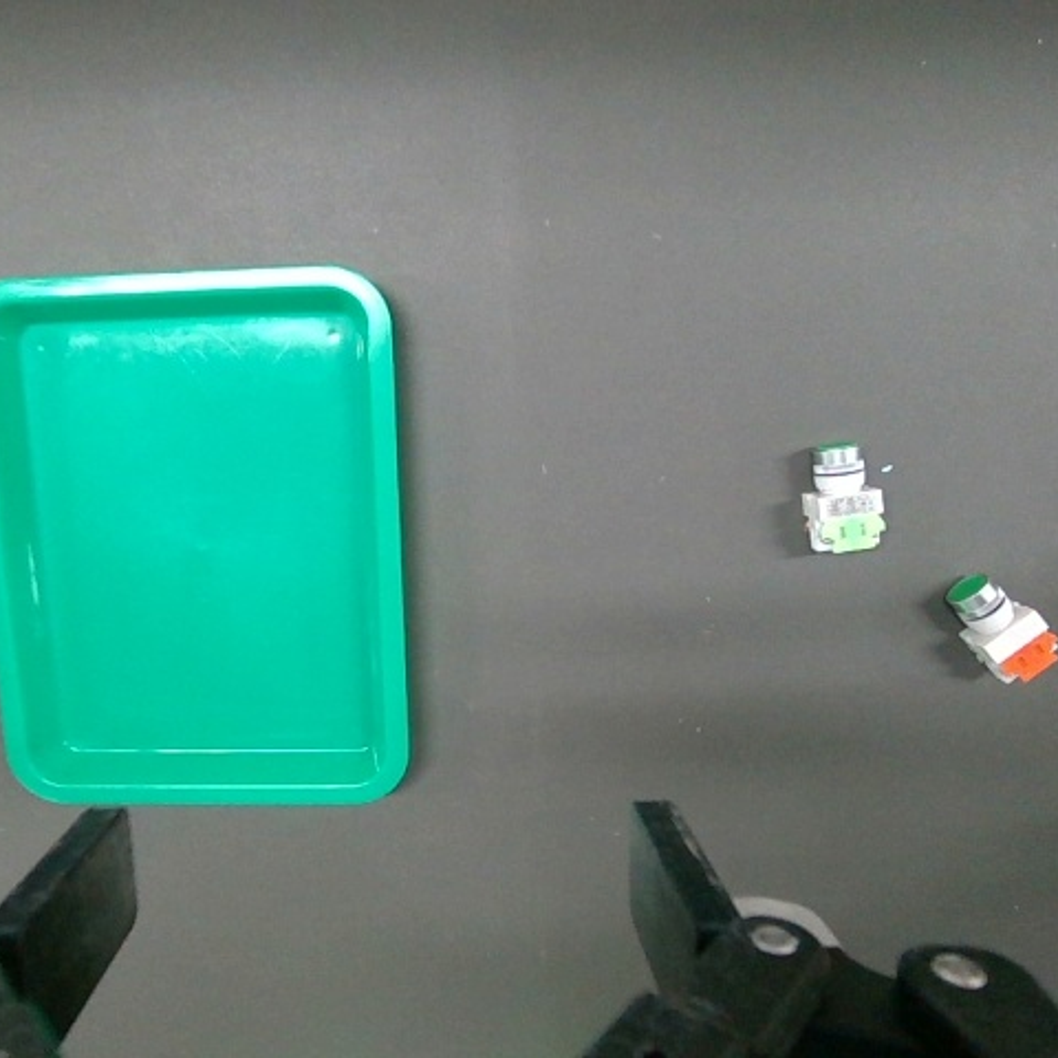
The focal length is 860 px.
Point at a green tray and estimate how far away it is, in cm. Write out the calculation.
Pixel: (184, 435)
Edge pixels: (172, 275), (195, 803)
Apparent size = √((195 − 172)² + (803 − 275)²) = 529 px
Physical size ≈ 33.2 cm
Depth = focal length × physical size ÷ apparent size = 860 × 33.2 ÷ 529 = 54.0 cm
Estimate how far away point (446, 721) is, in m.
0.56
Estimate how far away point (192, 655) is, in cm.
56.4
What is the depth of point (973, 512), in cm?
51.8
